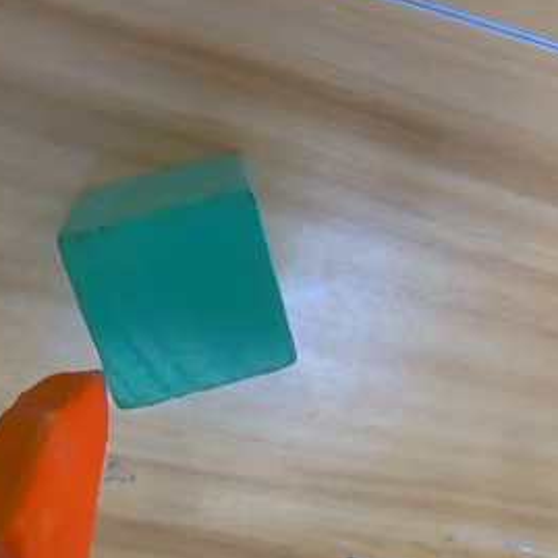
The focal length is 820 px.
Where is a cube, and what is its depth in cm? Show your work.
Pixel: (175, 281)
Endpoints: (79, 308), (271, 257)
Apparent size = √((271 - 79)² + (308 - 257)²) = 199 px
True size ≈ 4.0 cm
Distance from the camera = focal length · true size / apparent size = 820 · 4.0 / 199 = 16.5 cm
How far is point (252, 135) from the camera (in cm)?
19.6
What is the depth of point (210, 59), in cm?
18.8
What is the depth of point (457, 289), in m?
0.22
